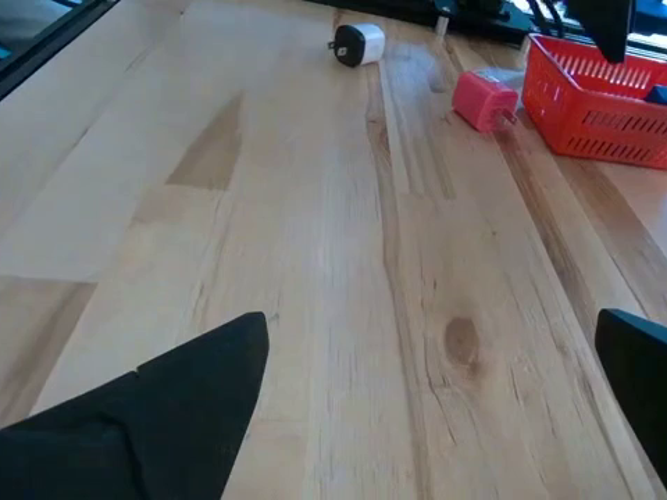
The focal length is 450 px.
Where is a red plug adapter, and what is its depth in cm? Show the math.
Position in the image: (484, 97)
Opposite edges: (457, 84), (511, 121)
Size in pixels = √((511 - 457)² + (121 - 84)²) = 65 px
True size ≈ 5.2 cm
Depth = focal length × true size / size in pixels = 450 × 5.2 / 65 = 36.0 cm
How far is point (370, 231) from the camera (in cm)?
24.5
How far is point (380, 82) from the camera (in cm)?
38.6
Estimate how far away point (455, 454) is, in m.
0.16
